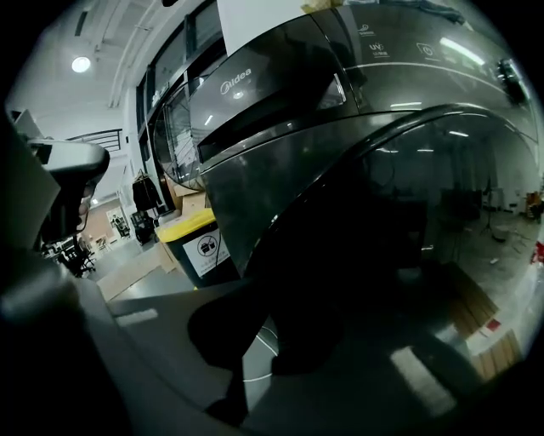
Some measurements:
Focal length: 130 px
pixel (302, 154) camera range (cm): 10.5
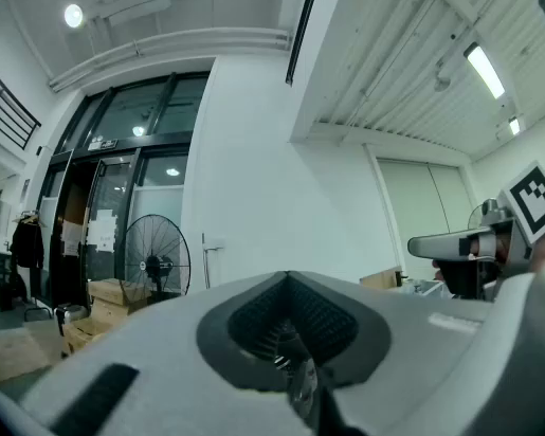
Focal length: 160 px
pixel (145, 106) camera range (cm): 199.8
